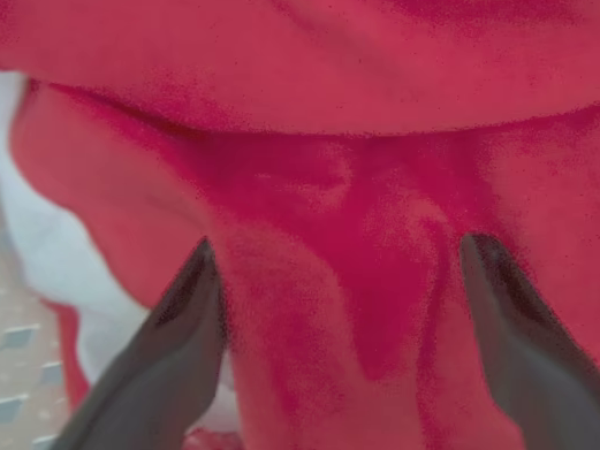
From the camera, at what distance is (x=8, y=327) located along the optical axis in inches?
5.98

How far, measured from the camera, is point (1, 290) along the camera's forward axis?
15.5 centimetres

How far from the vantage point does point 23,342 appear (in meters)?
0.153

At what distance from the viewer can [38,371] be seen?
151mm

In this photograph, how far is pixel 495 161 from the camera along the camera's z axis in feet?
0.376
